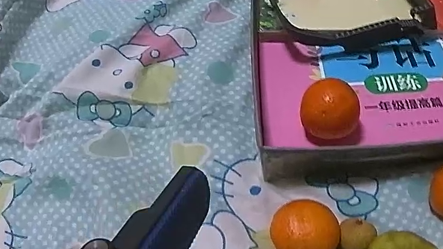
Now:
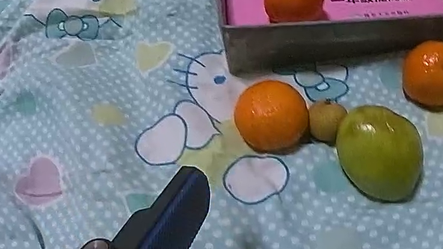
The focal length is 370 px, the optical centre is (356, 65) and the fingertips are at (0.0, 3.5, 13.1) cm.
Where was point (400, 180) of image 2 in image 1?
out of view
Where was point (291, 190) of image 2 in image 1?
out of view
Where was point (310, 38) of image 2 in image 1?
[345, 158]
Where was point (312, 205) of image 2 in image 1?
out of view
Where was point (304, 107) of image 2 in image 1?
[336, 226]
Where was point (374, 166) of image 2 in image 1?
out of view
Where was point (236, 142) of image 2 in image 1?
out of view
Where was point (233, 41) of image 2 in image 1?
[270, 159]
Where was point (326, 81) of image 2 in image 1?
[357, 195]
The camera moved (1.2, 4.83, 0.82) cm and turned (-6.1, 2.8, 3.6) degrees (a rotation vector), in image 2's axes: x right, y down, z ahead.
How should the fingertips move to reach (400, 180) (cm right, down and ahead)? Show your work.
Same point in image 1: out of view, so can't triangulate
Depth ≈ 17.0 cm
Right of the camera ≈ 2.1 cm
Down from the camera ≈ 5.5 cm
From the fingertips = (right, down, depth) - fingertips = (2.1, 5.5, 17.0) - (0.0, 3.5, 13.1) = (2.1, 2.0, 3.9) cm
Between the fingers? no
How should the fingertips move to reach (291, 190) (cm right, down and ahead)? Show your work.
Same point in image 1: out of view, so can't triangulate
Depth ≈ 17.0 cm
Right of the camera ≈ -3.1 cm
Down from the camera ≈ 6.0 cm
From the fingertips = (right, down, depth) - fingertips = (-3.1, 6.0, 17.0) - (0.0, 3.5, 13.1) = (-3.1, 2.5, 3.9) cm
Between the fingers? no
